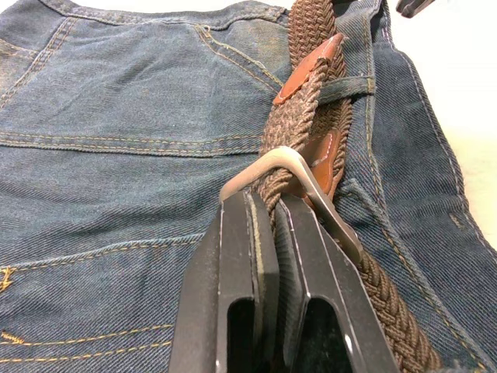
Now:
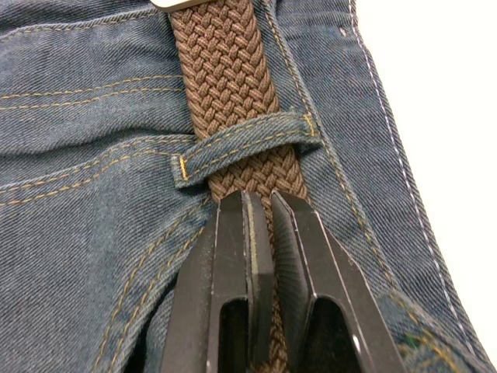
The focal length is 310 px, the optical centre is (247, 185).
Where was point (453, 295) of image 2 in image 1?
out of view
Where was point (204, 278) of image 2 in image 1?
on the gripper
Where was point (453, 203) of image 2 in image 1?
out of view
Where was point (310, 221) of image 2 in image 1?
on the gripper
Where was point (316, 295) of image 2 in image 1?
on the gripper
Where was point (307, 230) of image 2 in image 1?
on the gripper
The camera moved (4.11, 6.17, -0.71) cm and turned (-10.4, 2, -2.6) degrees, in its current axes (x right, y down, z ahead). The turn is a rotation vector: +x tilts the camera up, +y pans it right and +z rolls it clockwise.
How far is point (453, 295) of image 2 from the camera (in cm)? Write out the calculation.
Match in image 1: out of view, so can't triangulate
Estimated depth ≈ 9.2 cm
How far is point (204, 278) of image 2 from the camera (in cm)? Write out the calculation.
Match in image 1: it moves with the camera, so can't triangulate
Estimated depth ≈ 6.1 cm
